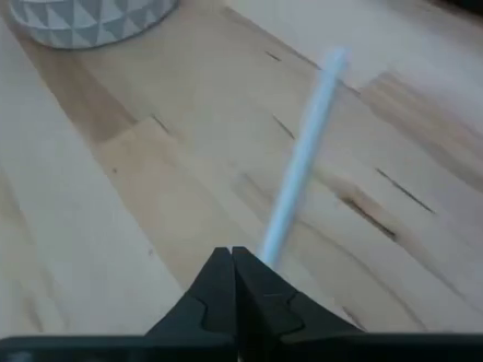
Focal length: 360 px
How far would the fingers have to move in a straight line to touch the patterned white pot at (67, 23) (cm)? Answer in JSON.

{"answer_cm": 18.7}

